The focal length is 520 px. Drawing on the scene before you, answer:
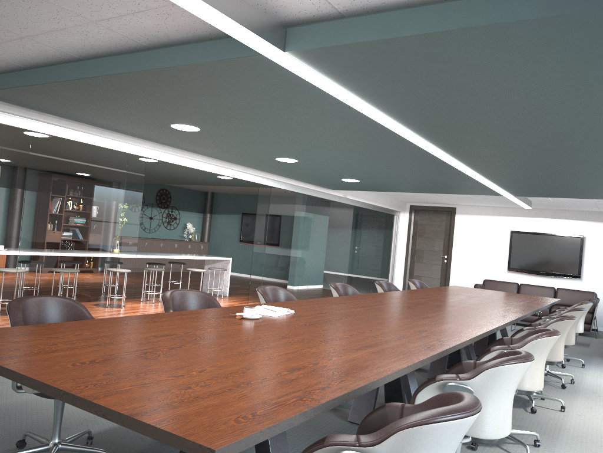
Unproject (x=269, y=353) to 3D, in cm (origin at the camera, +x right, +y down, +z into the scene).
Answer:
(-13, 51, 208)

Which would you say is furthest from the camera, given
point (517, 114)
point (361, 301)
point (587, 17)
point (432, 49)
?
point (361, 301)

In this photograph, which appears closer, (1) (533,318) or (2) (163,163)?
(2) (163,163)

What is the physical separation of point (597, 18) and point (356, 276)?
843cm

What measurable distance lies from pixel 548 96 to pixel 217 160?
14.2 feet

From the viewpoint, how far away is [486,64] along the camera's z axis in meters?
2.36

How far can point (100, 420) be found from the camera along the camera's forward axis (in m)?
3.07

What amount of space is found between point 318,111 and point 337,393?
7.47ft

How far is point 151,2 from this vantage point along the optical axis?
242 centimetres

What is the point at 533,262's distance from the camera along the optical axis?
10.2m

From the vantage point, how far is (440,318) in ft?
12.1

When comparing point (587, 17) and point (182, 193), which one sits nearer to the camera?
point (587, 17)

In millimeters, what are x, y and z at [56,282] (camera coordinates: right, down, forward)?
(-2250, 517, 4802)

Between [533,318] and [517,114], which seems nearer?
[517,114]

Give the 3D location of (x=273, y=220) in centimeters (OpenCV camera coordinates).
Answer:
(-41, -8, 763)

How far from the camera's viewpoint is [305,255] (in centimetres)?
844

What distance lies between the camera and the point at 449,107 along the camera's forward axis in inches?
122

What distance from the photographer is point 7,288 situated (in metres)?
4.43

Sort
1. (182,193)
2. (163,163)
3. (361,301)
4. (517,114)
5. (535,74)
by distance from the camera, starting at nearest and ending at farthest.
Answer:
1. (535,74)
2. (517,114)
3. (361,301)
4. (163,163)
5. (182,193)

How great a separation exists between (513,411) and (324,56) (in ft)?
10.3

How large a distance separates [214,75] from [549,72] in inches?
67.3

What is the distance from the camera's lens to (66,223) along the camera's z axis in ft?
15.9

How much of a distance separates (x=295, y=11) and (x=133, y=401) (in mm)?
1789
